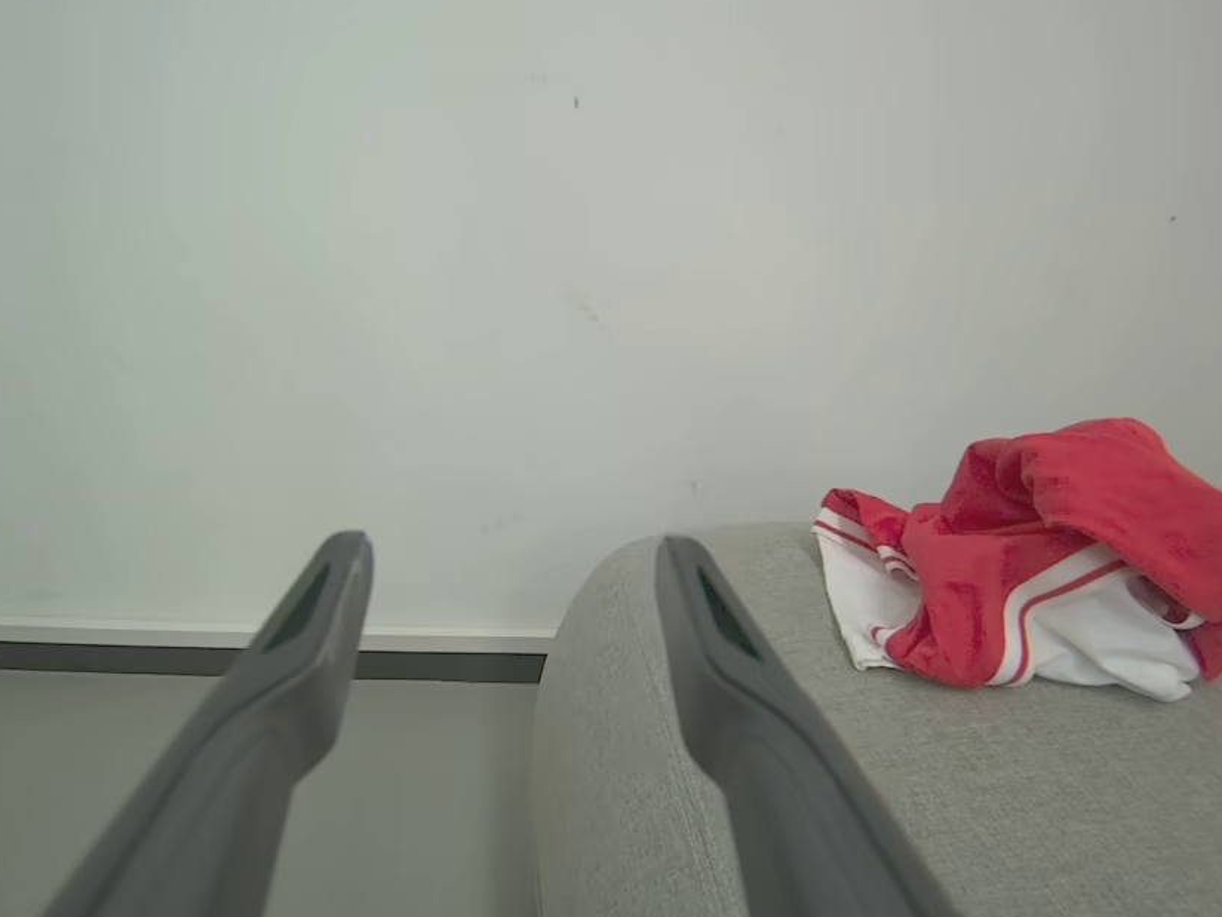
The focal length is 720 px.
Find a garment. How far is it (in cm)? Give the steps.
Location: (1089, 573)
Edge pixels: (1053, 432), (1099, 685)
Apparent size = √((1099 - 1053)² + (685 - 432)²) = 257 px
Actual size ≈ 11.3 cm
Depth = focal length · actual size / apparent size = 720 · 11.3 / 257 = 31.7 cm
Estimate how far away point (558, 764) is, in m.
0.44
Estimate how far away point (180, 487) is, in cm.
72.2
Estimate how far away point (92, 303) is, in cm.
63.6
